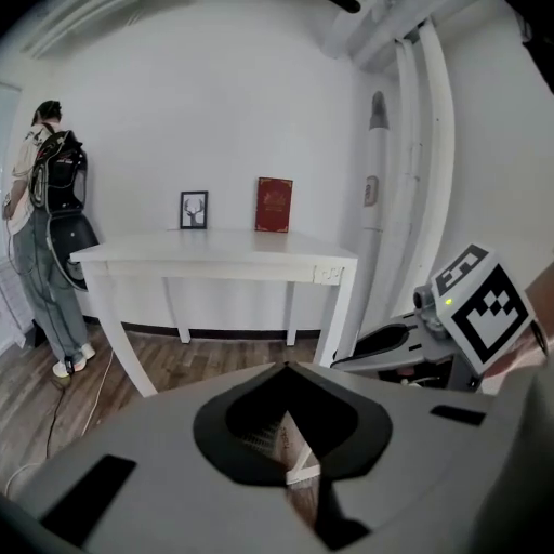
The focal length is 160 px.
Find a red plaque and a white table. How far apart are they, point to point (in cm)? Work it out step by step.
Red plaque: pixel (274, 203), depth ≈ 79.4 cm
White table: pixel (218, 256), depth ≈ 31.0 cm
Gap in the image plane ≈ 35.2 cm
Depth gap = 79.4 - 31.0 = 48.4 cm
Straight-line distance = √(gap in the image plane² + depth gap²) = √(35.2² + 48.4²) = 59.8 cm
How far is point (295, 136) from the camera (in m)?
0.703
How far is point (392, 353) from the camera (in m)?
0.126
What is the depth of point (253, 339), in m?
1.117
